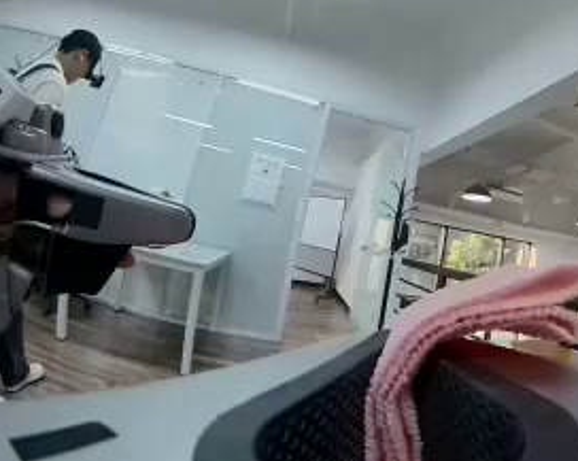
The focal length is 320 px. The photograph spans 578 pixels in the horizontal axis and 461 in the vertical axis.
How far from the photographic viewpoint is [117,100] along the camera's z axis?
2.945 meters

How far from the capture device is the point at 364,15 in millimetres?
2738

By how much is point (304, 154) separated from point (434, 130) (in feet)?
4.110

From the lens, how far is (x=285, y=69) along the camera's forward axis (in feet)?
9.451

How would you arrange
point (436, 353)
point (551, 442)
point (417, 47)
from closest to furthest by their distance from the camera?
point (551, 442) < point (436, 353) < point (417, 47)

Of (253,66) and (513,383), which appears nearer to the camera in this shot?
(513,383)

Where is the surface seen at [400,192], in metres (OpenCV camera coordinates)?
(1.002, -0.340, 2.822)

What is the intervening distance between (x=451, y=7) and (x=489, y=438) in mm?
3399

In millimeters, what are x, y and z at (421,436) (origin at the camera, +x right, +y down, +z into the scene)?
(40, 74, 99)

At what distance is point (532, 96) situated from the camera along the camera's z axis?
4.387 ft

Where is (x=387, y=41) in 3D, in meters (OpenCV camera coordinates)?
(0.894, -1.903, 2.801)

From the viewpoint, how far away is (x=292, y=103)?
2951mm

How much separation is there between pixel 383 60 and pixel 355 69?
305mm

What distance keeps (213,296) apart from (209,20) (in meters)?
2.552

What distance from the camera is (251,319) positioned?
3079 millimetres

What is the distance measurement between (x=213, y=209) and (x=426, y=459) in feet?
9.871

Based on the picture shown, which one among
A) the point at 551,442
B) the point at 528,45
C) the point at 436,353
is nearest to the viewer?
the point at 551,442

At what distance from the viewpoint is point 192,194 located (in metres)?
2.998

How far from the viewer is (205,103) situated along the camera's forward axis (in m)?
2.941

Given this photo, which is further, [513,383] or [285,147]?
[285,147]

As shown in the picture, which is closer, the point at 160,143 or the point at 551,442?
the point at 551,442

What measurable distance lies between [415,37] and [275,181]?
206.5cm

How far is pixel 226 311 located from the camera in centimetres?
306.3
